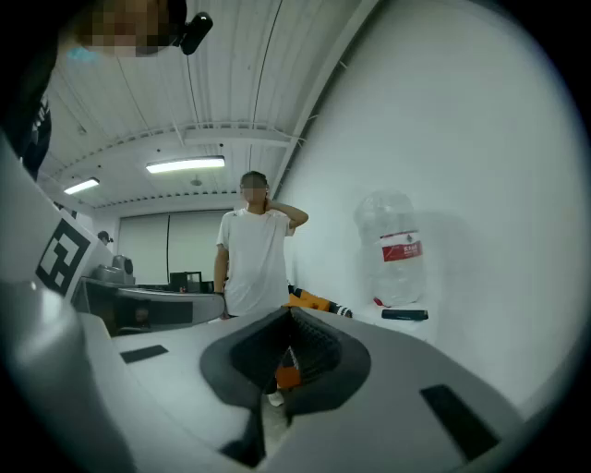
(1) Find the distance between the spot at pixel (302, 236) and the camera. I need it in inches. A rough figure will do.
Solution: 76
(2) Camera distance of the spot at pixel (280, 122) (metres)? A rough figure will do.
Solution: 1.54
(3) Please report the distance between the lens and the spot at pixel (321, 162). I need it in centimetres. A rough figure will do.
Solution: 137
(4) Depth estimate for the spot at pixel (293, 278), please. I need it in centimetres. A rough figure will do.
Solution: 232
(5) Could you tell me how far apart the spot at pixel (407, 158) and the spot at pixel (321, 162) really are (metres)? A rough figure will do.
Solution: 0.95
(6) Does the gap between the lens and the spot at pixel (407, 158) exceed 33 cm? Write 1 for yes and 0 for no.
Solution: 1
